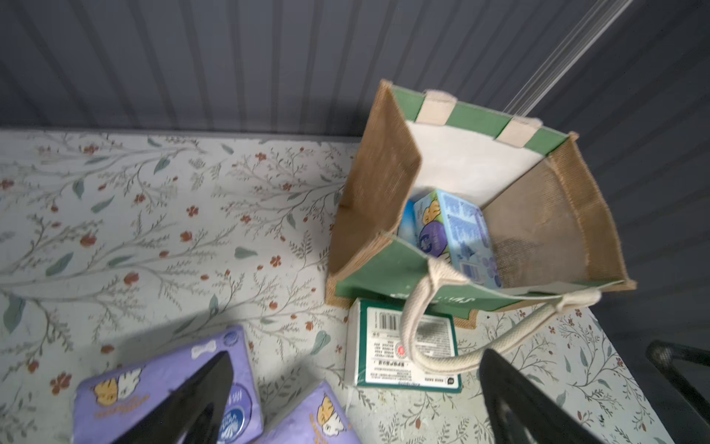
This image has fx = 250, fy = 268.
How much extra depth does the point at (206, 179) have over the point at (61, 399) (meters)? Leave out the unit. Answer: 0.158
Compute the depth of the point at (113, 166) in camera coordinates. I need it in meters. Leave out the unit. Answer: 0.369
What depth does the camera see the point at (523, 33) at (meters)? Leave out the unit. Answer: 0.480
